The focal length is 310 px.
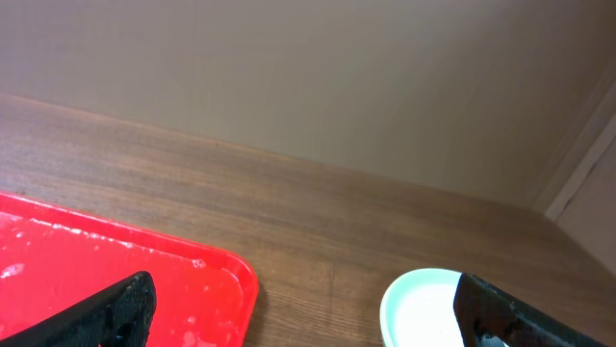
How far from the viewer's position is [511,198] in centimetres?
66.1

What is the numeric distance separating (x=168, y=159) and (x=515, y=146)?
0.649m

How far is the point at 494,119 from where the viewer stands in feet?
1.934

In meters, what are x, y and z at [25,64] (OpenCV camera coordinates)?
(-0.523, -0.202, 0.579)

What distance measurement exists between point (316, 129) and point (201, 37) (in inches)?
10.38

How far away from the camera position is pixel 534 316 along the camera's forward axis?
66 mm

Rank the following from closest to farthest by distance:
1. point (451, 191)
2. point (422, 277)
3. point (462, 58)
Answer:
1. point (422, 277)
2. point (462, 58)
3. point (451, 191)

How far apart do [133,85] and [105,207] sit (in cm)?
30.5

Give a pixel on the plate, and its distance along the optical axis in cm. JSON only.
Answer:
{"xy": [423, 308], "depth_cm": 34.0}

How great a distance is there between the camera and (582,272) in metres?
0.493

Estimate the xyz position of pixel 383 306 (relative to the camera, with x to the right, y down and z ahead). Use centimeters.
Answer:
(7.8, 13.4, 31.0)

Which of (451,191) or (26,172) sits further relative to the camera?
(451,191)

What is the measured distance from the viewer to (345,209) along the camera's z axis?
49.9 centimetres

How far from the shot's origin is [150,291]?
0.092 meters

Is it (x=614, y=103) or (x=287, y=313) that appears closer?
(x=287, y=313)

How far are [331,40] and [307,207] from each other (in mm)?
292

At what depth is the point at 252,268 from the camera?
32.2 centimetres

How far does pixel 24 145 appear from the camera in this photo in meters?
0.459
